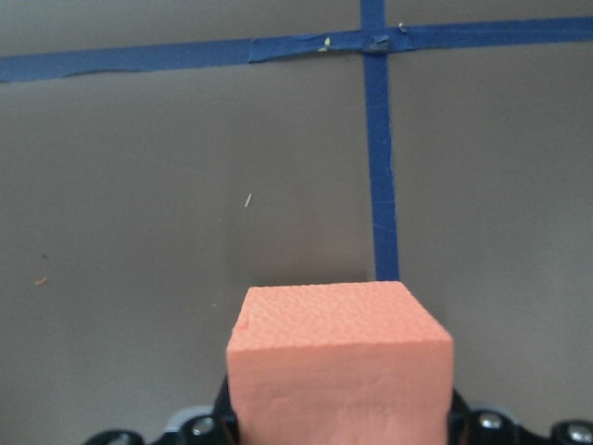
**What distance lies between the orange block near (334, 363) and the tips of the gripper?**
Roughly 0.051 m.

